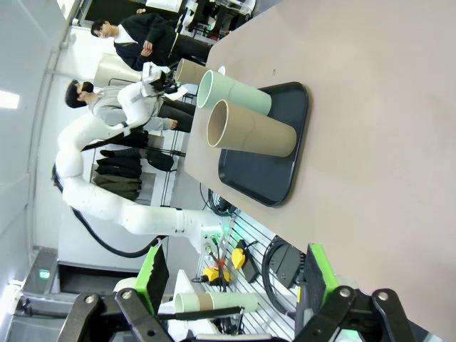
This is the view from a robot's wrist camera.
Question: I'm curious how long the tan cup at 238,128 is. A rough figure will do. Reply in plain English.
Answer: The longest side of the tan cup at 238,128 is approximately 17 cm.

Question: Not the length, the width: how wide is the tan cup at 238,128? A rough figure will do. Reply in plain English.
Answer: The physical width of the tan cup at 238,128 comes out to 7 cm.

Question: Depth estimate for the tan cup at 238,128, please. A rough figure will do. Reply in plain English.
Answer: Relative to the camera, the tan cup at 238,128 sits at a depth of 42 cm.

